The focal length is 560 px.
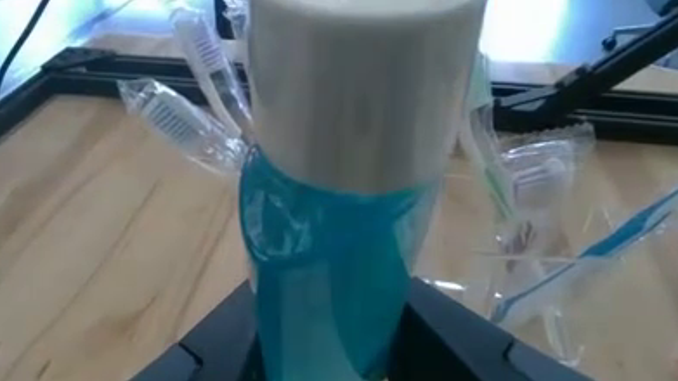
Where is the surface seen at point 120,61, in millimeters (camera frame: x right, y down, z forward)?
(-247, -146, 609)

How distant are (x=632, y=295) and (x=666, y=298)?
0.02 m

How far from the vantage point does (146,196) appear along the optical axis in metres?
0.43

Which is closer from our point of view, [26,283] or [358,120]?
[358,120]

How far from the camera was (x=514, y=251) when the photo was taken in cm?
28.3

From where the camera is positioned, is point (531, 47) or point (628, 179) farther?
point (531, 47)

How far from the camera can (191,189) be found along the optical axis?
1.451ft

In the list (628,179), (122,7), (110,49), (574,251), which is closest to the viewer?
(574,251)

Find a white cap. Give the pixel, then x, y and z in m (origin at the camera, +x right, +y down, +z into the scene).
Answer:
(354,132), at (0.001, -0.005, 0.050)

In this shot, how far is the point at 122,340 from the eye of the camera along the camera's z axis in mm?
315

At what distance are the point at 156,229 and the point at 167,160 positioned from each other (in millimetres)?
98

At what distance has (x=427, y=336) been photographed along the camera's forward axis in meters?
0.08

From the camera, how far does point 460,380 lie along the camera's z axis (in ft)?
0.23

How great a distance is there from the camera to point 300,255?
63 millimetres

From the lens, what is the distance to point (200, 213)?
41.7 centimetres

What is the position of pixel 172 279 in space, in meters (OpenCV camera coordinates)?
(-0.109, 0.058, 0.358)

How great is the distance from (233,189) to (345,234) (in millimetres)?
394

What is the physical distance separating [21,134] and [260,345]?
1.709ft
